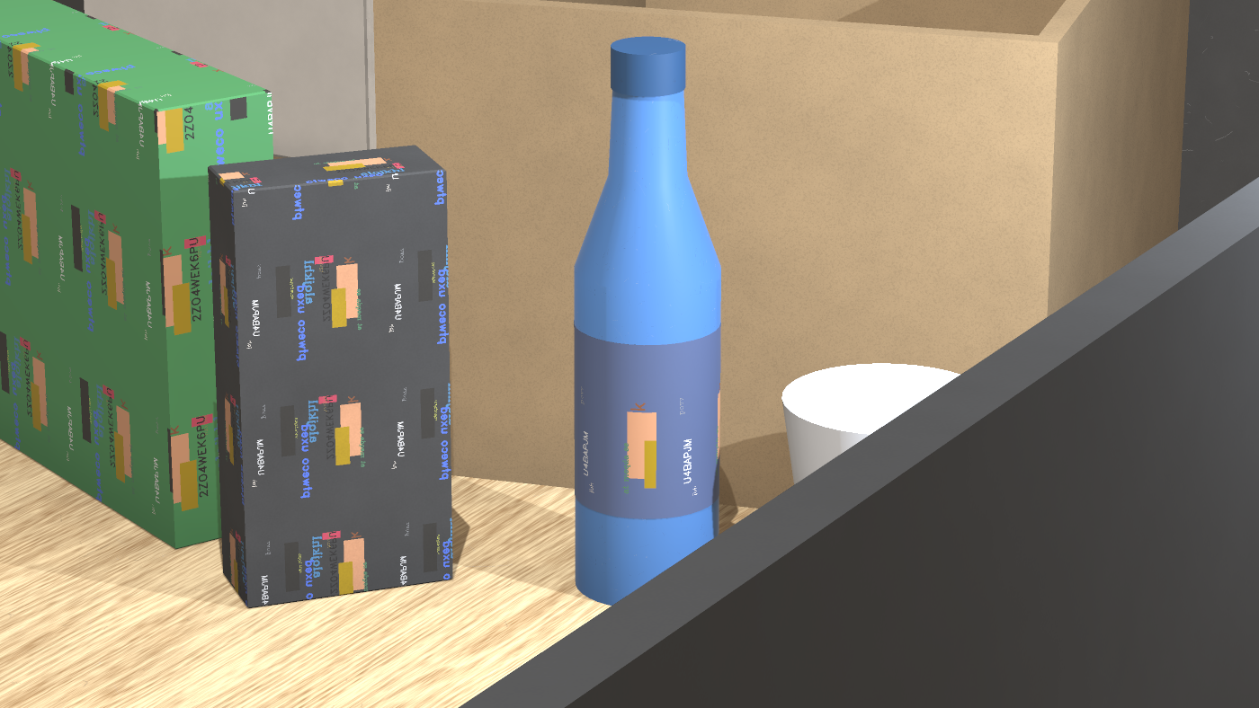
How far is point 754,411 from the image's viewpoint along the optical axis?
1611 millimetres

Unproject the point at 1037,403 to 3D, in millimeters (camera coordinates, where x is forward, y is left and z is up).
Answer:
(1009, -112, -14)

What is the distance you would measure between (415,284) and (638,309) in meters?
0.094

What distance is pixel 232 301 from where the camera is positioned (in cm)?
148.0

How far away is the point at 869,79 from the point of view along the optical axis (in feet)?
5.078

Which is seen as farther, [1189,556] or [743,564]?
[1189,556]

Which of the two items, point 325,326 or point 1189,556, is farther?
point 325,326

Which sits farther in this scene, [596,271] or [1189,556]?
[596,271]

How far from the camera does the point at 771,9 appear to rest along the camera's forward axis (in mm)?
1962

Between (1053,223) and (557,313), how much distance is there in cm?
22.5

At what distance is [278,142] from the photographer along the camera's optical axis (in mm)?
4315

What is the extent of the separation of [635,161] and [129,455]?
280 millimetres

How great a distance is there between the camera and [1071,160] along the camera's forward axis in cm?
158.2

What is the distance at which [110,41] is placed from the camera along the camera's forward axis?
1622mm

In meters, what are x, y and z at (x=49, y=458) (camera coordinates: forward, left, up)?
(1.666, 0.262, -0.047)

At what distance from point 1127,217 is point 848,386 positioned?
278mm

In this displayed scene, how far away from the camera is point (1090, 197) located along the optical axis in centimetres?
164.3

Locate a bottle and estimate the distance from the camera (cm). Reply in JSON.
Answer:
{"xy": [645, 341], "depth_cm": 147.9}
